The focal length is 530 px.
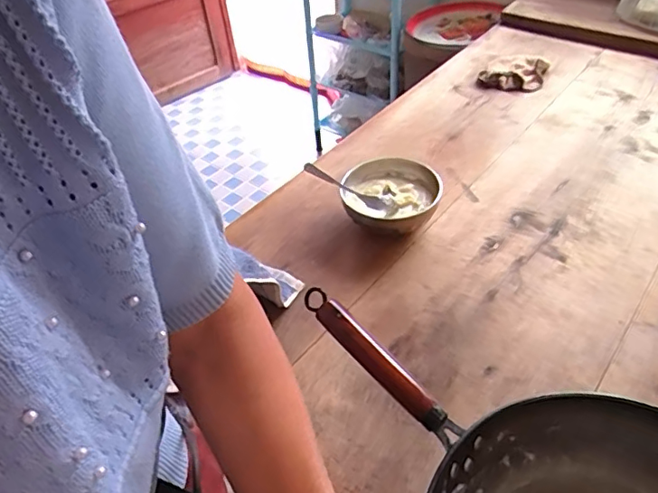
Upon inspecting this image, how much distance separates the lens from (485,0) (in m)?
1.64

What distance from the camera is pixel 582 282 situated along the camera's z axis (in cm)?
74.0

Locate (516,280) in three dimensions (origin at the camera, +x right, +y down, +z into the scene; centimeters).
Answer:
(26.5, 4.8, 75.1)

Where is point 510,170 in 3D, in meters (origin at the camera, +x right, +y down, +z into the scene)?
(0.324, -0.137, 0.951)

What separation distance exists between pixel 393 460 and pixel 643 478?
242 mm

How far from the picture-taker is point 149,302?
0.25m

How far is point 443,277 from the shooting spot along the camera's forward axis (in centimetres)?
76.3

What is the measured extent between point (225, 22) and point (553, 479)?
8.074ft

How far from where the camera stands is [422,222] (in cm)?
79.5

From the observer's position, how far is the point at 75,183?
201 mm

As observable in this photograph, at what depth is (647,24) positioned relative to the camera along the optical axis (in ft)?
3.98

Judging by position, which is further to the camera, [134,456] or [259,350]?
[259,350]

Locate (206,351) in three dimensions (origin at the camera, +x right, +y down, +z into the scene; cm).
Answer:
(-7.3, 6.2, 31.5)

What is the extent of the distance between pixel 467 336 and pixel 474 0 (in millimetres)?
1375

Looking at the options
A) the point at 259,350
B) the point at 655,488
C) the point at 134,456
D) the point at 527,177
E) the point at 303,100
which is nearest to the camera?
the point at 134,456

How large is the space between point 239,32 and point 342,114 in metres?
0.92

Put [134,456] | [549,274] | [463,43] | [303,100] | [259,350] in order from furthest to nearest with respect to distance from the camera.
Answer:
[303,100], [463,43], [549,274], [259,350], [134,456]

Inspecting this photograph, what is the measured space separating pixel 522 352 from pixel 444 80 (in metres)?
0.71

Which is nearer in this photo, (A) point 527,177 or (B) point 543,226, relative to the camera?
(B) point 543,226

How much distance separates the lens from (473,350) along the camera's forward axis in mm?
671

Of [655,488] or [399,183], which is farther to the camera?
[399,183]

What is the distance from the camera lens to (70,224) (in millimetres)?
208

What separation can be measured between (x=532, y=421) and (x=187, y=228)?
0.42m
